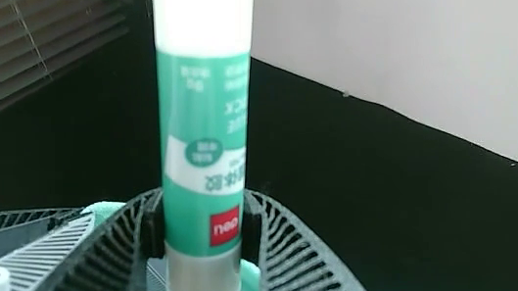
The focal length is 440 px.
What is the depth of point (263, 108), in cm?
60.5
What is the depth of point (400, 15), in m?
0.43
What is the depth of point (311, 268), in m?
0.10
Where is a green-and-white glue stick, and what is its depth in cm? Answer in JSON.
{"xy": [203, 17], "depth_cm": 9.8}
